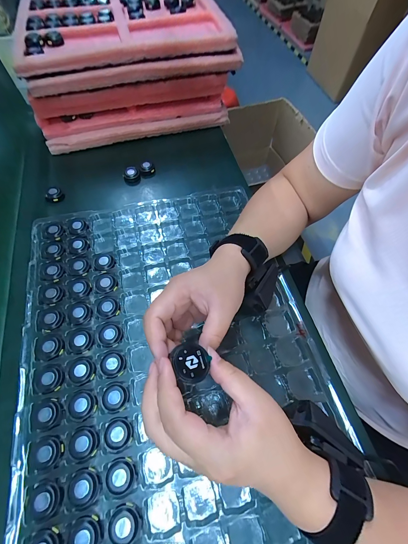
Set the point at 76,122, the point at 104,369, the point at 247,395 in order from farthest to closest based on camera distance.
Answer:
the point at 76,122
the point at 104,369
the point at 247,395

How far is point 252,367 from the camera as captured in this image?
0.299 meters

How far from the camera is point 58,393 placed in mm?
266

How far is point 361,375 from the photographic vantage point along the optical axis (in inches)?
12.97

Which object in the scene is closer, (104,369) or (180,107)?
(104,369)

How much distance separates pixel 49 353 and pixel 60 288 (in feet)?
0.293

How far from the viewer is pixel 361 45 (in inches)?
64.05

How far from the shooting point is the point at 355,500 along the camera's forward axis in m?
0.174

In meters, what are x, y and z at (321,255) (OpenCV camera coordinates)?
(0.250, -0.033, 0.527)

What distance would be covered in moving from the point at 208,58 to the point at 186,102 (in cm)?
7.8

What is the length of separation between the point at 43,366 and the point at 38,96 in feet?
1.478

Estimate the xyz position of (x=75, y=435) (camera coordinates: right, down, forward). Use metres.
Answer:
(-0.138, 0.175, 0.246)

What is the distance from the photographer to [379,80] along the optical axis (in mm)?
223

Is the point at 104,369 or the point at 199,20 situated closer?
the point at 104,369

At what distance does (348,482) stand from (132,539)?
0.647 ft

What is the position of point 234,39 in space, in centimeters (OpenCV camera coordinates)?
(5.2, -40.9, 44.6)

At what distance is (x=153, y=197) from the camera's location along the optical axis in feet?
1.447

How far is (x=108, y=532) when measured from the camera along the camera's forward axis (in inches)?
8.28

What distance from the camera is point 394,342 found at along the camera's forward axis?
0.239m

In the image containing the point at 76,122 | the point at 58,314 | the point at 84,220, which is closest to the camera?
the point at 58,314

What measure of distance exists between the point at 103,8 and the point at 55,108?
9.39 inches

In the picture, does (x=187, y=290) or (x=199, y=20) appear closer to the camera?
(x=187, y=290)

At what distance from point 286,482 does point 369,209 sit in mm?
249
